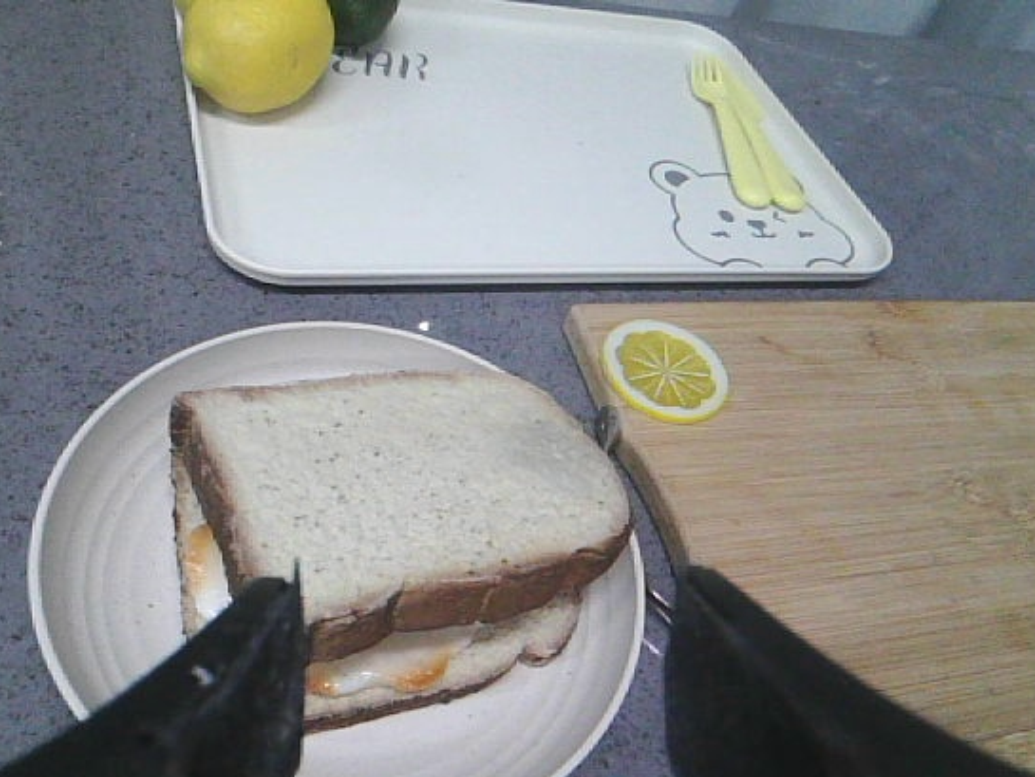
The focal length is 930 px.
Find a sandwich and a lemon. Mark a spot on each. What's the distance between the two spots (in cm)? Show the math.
Sandwich: at (445, 511), depth ≈ 29.2 cm
Lemon: at (659, 365), depth ≈ 41.1 cm
Difference in the image plane ≈ 10.4 cm
Depth difference = 41.1 − 29.2 = 11.9 cm
Total distance = √(difference in the image plane² + depth difference²) = √(10.4² + 11.9²) = 15.8 cm
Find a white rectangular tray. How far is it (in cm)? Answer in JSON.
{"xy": [508, 141], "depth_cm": 53.2}
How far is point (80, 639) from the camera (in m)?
0.28
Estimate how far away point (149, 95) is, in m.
0.48
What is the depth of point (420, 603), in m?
0.27
